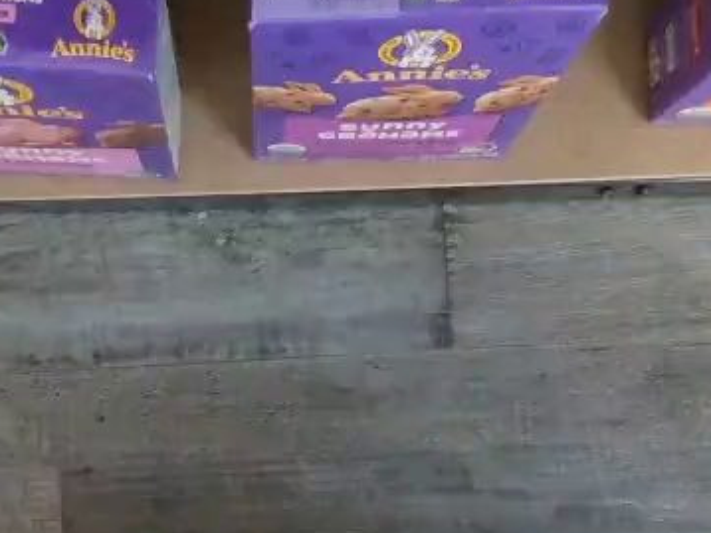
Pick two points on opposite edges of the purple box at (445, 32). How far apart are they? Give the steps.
Real span ≈ 13.7 cm
Opposite edges: (251, 37), (594, 29)
Span in the image = sqrt((594 - 251)^2 + (37 - 29)^2) = 343 px
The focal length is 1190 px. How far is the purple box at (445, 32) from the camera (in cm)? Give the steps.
Distance from the camera = focal length * real span / span in the image = 1190 * 13.7 / 343 = 47.5 cm
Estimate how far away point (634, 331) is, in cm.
72.4
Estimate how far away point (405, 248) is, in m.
0.727
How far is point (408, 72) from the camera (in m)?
0.514
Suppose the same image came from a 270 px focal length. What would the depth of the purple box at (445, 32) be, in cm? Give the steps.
Distance from the camera = focal length * real span / span in the image = 270 * 13.7 / 343 = 10.8 cm
